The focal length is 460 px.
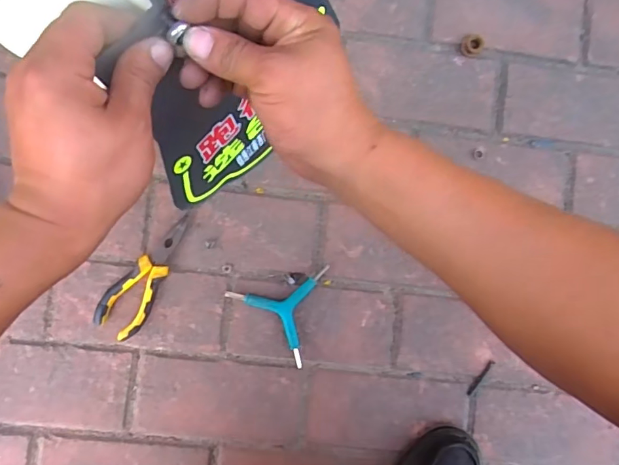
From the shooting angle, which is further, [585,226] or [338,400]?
[338,400]

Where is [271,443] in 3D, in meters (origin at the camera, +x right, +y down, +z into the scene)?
(-0.043, 0.243, 0.527)

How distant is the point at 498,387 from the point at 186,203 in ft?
1.361

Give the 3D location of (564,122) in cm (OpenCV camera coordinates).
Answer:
(30.9, -13.3, 55.5)

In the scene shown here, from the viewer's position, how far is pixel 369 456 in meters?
0.533

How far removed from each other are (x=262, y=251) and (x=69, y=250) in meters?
0.300

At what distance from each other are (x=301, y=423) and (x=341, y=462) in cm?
6.6

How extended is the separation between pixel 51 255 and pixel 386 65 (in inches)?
17.23

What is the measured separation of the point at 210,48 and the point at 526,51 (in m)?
0.447

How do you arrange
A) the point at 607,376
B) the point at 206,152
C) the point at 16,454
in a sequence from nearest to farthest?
the point at 607,376 < the point at 206,152 < the point at 16,454

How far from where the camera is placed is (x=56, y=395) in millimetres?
510

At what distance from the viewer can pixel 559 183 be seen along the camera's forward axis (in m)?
0.550

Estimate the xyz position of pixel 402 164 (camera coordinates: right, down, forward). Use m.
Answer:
(0.051, -0.037, 0.250)

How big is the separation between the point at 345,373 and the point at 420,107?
12.92 inches

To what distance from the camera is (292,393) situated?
528 mm

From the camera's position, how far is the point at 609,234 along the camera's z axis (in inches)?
9.18

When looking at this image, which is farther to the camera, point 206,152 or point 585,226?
point 206,152

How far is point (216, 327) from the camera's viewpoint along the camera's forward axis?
1.719 ft

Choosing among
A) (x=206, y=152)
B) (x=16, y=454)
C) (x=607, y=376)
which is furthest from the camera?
(x=16, y=454)

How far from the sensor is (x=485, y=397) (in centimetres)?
54.1

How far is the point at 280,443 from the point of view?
527 millimetres

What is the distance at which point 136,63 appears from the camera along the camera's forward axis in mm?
256

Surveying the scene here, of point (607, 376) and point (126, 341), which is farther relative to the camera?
point (126, 341)
